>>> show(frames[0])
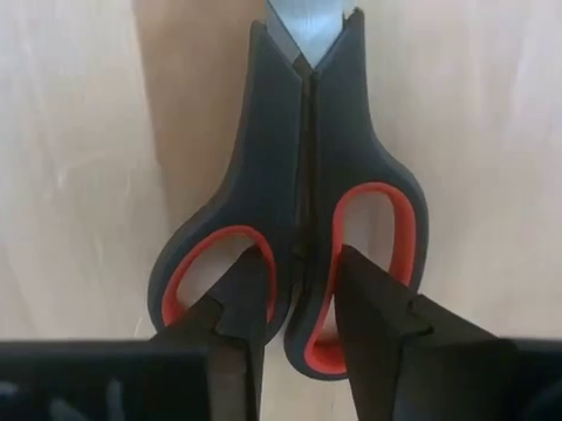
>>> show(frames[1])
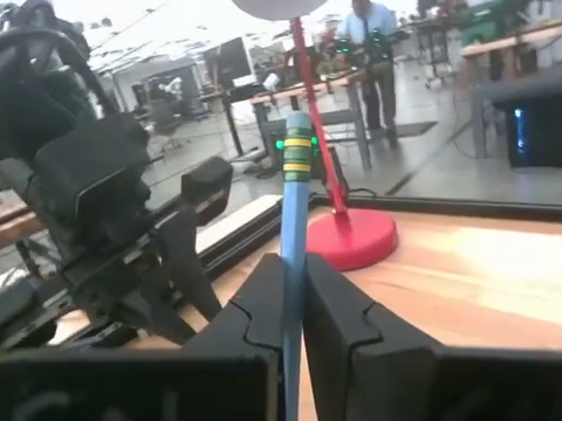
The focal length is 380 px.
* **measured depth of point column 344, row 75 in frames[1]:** 134.3 in
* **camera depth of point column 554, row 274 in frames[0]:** 5.1 in
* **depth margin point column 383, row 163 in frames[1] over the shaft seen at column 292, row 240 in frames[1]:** 131.8 in
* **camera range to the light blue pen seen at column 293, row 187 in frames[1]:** 3.9 in
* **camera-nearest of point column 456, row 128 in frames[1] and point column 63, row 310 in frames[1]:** point column 63, row 310 in frames[1]
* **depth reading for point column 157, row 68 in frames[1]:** 157.6 in
